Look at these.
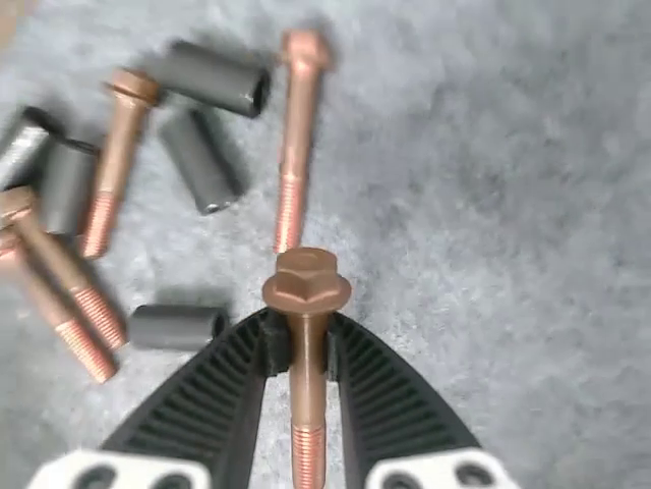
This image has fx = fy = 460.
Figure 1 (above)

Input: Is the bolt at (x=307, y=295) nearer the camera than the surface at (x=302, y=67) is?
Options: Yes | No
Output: Yes
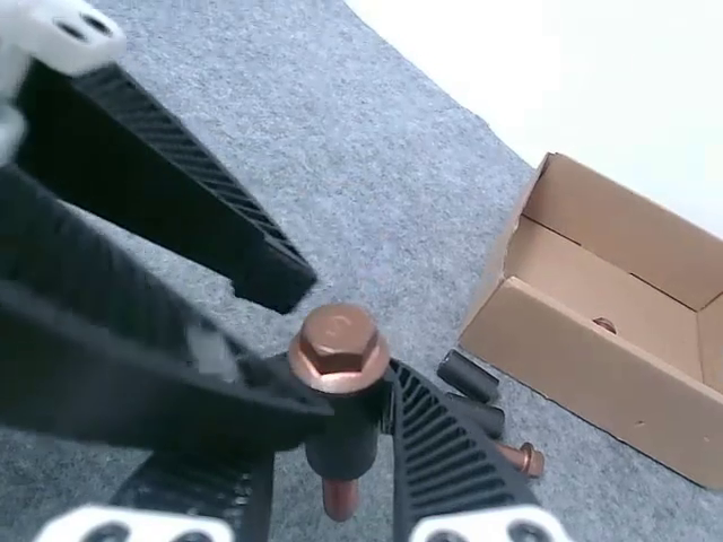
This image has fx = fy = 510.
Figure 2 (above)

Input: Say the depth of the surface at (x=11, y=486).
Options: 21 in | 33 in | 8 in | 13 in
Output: 8 in
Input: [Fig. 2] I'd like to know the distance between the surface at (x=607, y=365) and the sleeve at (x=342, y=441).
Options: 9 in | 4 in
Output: 9 in
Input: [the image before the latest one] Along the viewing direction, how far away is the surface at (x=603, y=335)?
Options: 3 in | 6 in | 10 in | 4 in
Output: 6 in
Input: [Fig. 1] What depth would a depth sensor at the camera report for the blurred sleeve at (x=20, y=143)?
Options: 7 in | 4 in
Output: 7 in
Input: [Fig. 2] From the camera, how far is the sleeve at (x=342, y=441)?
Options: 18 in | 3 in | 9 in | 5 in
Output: 5 in
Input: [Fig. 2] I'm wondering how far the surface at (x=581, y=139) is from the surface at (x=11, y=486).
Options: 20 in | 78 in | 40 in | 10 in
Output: 20 in
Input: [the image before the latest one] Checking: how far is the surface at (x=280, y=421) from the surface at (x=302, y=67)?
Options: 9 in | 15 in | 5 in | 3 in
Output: 5 in
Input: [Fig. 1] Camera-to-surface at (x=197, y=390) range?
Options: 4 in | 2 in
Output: 4 in
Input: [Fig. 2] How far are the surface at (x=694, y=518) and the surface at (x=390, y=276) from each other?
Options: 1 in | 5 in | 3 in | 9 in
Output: 9 in
